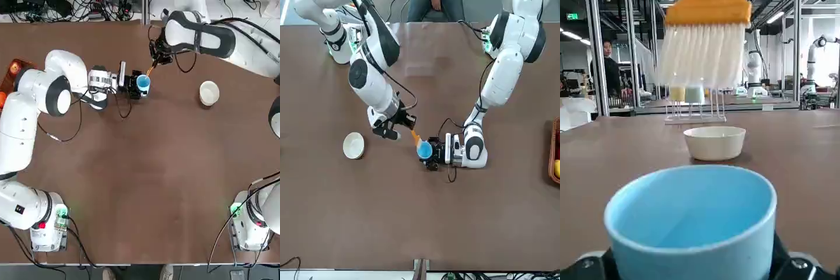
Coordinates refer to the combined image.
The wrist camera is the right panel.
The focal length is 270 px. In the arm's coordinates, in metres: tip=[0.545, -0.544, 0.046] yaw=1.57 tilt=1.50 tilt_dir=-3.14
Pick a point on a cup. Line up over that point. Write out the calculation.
Cup: at (692, 231)
Where the gripper would land: (703, 231)
Error right in the picture ≈ -0.005 m
Error up in the picture ≈ -0.008 m
Picture right, in the arm's axes = (cos(yaw), sin(yaw)) = (cos(1.57), sin(1.57)) = (0.001, 1.000)
Picture up, in the arm's axes = (-sin(yaw), cos(yaw)) = (-1.000, 0.001)
Move = error right × picture right + error up × picture up = -0.005 × (0.001, 1.000) + (-0.008) × (-1.000, 0.001) = (0.008, -0.005) m
New position = tip + move = (0.545, -0.544) + (0.008, -0.005) = (0.553, -0.549) m
Distance to move = √(0.008² + (-0.005)²) = 0.009 m
Lined up before the move (within 0.02 m)? 0.009 < 0.02, so yes
